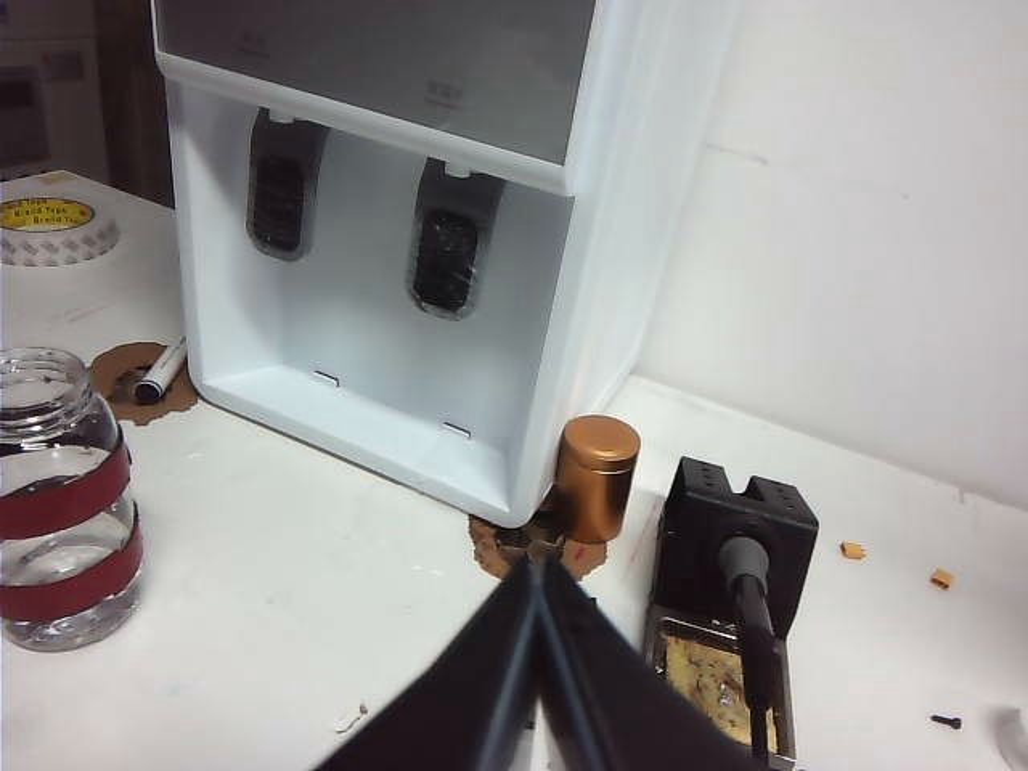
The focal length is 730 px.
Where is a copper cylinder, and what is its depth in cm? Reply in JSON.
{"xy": [595, 477], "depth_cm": 41.8}
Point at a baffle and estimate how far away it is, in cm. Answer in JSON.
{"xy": [448, 257], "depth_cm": 37.0}
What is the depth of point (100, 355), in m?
0.526
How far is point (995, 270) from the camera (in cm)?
50.3
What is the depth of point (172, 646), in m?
0.337
